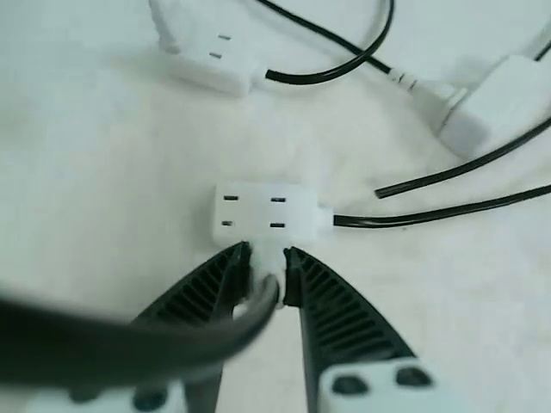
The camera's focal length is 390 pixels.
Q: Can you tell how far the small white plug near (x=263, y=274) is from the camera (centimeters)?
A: 12.9 centimeters from the camera.
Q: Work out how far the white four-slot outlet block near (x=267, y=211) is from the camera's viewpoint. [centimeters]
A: Approximately 17.7 centimeters.
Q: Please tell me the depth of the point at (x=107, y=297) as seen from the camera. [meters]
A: 0.186 meters.
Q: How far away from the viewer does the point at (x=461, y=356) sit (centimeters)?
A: Roughly 17.6 centimeters.
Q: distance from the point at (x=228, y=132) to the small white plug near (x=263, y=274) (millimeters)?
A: approx 105 millimeters
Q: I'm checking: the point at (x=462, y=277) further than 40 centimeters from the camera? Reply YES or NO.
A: NO.
